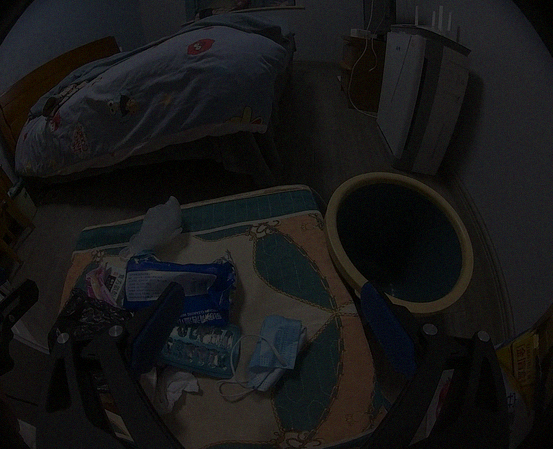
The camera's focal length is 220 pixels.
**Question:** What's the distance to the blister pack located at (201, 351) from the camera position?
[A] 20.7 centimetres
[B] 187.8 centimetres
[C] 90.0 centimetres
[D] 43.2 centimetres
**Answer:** [A]

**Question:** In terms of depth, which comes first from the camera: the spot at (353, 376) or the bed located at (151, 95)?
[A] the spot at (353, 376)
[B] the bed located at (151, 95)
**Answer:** [A]

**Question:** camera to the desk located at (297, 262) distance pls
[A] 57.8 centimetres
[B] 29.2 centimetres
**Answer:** [B]

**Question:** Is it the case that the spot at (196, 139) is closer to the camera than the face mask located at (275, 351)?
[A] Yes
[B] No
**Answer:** [B]

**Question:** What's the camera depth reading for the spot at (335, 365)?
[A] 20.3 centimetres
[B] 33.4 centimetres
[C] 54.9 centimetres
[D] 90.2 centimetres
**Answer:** [A]

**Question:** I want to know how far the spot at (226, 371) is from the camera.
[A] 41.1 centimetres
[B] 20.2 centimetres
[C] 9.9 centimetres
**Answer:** [B]

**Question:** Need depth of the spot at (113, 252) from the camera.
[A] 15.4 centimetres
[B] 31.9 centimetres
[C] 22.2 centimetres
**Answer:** [B]

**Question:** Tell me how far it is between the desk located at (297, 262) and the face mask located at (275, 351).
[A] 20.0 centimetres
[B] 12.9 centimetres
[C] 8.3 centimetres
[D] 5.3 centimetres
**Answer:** [B]

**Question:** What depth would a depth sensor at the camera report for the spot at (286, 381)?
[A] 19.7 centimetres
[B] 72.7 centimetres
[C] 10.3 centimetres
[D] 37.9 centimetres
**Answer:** [A]

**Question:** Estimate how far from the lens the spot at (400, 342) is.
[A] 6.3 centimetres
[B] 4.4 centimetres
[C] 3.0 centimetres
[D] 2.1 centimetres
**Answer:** [A]

